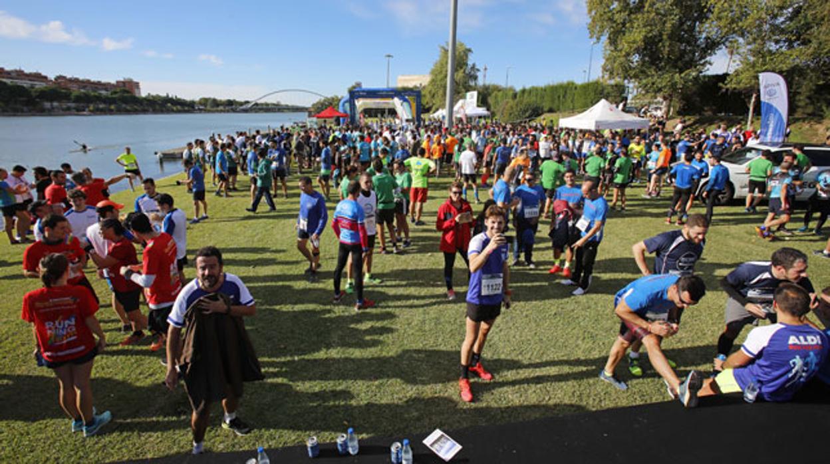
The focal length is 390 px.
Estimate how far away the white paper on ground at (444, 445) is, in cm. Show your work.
Edge pixels: (429, 434), (455, 456)
Real size ≈ 20.5 cm
Size in pixels = sqrt((455 - 429)^2 + (456 - 434)^2) = 34 px
Depth = focal length * real size / size in pixels = 390 * 20.5 / 34 = 235.1 cm
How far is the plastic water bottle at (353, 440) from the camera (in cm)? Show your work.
Edge pixels: (351, 427), (354, 455)
Real size ≈ 16.9 cm
Size in pixels = sqrt((354 - 351)^2 + (455 - 427)^2) = 28 px
Depth = focal length * real size / size in pixels = 390 * 16.9 / 28 = 235.4 cm
